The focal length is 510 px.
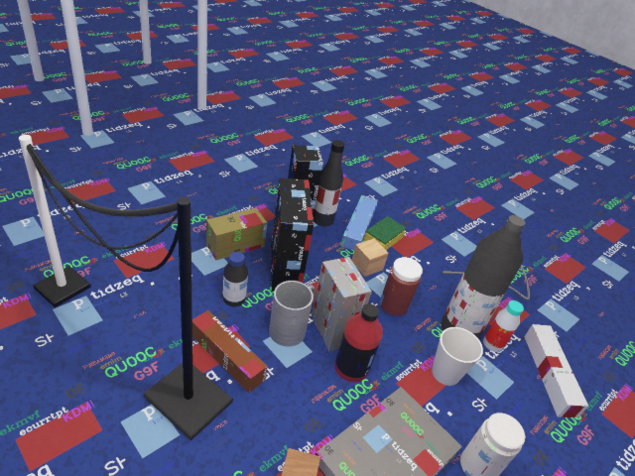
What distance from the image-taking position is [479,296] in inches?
39.36

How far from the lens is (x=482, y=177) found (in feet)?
5.364

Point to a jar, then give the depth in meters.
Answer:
(493,446), 0.798 meters

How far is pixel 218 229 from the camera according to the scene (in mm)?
1136

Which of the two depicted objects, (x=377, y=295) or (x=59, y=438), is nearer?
(x=59, y=438)

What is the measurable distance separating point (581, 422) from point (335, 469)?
51.6 centimetres

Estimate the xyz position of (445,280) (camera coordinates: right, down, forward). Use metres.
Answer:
(0.313, 0.103, 1.240)

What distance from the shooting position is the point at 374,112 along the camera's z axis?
6.118 ft

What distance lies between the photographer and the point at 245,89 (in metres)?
1.846

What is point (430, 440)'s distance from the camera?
87.5cm

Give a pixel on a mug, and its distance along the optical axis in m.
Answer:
[287, 319], 0.967 m

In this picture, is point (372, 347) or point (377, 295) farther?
point (377, 295)

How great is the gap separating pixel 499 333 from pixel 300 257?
443mm

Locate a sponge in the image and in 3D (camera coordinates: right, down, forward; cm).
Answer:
[385,232], at (17.2, -1.4, 128.7)

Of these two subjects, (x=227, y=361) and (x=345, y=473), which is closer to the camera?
(x=345, y=473)

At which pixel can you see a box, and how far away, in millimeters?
(337, 298), 947 millimeters

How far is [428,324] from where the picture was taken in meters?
1.121

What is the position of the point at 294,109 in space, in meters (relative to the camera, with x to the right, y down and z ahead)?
(-0.082, -0.451, 1.787)

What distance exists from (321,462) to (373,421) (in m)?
0.115

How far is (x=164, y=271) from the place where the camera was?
1123 millimetres

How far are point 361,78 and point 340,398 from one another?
58.24 inches
